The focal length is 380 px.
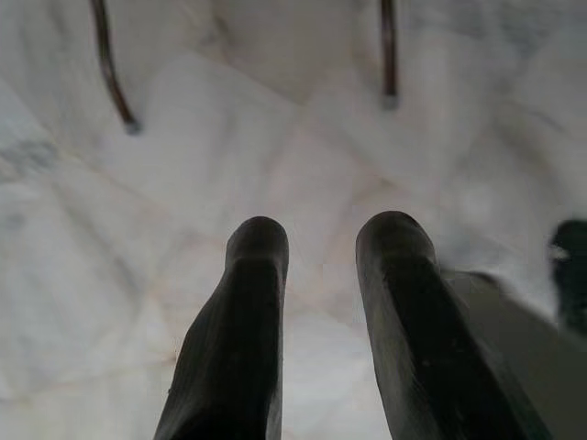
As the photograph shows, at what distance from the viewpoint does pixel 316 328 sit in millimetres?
633

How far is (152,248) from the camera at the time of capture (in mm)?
675

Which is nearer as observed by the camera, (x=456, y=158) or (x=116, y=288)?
(x=456, y=158)

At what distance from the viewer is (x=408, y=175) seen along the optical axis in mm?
595

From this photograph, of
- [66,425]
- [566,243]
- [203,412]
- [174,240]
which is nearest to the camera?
[203,412]

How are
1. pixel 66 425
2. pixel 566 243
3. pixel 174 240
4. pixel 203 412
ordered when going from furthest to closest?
pixel 66 425, pixel 174 240, pixel 566 243, pixel 203 412

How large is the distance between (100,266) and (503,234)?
69.8 centimetres

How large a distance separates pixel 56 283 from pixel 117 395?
0.25m

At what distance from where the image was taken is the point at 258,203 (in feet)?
2.10

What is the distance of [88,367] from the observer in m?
0.73

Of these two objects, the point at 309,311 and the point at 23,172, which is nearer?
the point at 309,311

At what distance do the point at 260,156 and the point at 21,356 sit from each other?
647 millimetres

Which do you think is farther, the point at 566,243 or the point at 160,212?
the point at 160,212

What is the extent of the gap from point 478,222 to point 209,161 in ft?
1.47

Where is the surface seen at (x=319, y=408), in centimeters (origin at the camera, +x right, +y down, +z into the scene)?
(4.1, 31.9, 64.1)

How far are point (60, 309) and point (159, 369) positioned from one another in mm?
240

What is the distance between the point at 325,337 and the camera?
0.63m

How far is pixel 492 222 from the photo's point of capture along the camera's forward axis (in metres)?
0.58

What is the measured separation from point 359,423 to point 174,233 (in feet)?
1.48

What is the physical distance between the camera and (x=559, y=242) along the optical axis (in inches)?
22.18

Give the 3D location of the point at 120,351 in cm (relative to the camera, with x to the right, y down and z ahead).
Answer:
(-32.9, 24.6, 70.9)

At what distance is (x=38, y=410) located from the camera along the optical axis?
0.77 m

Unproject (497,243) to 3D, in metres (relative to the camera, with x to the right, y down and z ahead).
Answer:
(0.310, 0.035, 0.576)
